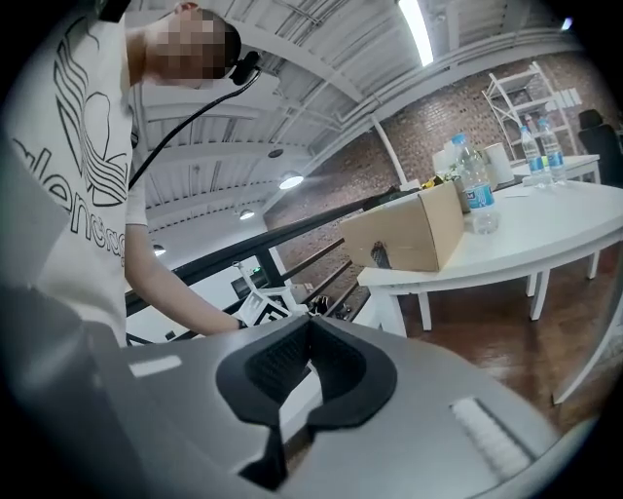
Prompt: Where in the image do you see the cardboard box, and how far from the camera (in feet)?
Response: <409, 233>, 0.7 feet

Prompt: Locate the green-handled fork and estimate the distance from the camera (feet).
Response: not found

